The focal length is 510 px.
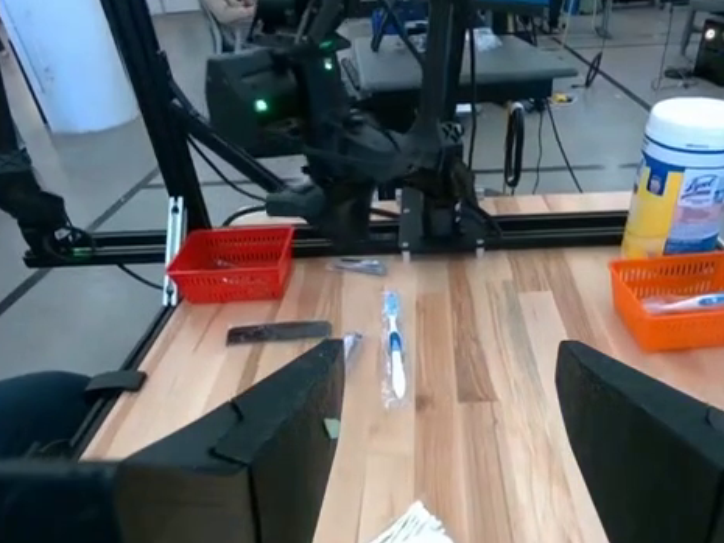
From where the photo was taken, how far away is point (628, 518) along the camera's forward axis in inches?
2.96

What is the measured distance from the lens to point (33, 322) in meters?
2.145

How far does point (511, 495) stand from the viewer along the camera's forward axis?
41.2 centimetres

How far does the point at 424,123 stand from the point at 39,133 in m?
4.626

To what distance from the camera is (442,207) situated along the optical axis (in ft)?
2.334

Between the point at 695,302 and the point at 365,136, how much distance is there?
393 millimetres

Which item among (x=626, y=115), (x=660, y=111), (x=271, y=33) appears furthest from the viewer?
(x=626, y=115)

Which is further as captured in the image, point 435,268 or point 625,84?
point 625,84

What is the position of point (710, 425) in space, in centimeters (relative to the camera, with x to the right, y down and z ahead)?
(4.7, 2.1, 6.4)

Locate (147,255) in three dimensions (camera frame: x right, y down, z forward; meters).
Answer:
(-0.326, -0.024, 0.800)

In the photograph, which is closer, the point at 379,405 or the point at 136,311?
the point at 379,405

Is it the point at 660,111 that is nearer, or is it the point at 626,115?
the point at 660,111

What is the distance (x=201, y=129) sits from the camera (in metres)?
0.675

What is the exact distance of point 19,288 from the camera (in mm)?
2374

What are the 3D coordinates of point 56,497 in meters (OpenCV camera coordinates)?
(-0.022, 0.016, 0.037)

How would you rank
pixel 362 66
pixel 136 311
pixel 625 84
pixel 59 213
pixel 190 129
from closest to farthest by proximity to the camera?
pixel 190 129 < pixel 59 213 < pixel 362 66 < pixel 136 311 < pixel 625 84

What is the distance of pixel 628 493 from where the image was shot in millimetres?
75

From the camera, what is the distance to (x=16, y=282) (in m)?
2.430

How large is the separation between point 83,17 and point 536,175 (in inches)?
129.73

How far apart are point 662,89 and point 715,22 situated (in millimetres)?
618

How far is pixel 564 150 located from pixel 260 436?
347.8 centimetres

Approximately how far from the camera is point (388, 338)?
595 millimetres

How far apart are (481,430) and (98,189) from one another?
10.961 ft
